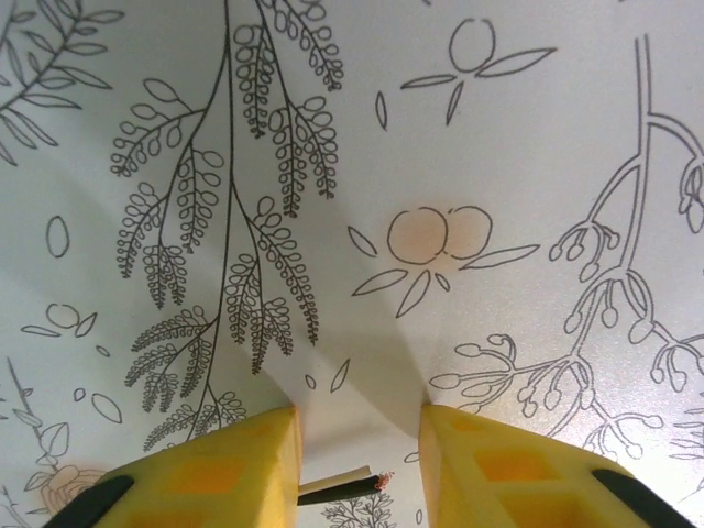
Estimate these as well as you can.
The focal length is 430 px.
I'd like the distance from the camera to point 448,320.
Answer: approx. 80 millimeters
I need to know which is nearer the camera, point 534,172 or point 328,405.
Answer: point 534,172
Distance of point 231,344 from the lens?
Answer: approx. 83 millimeters
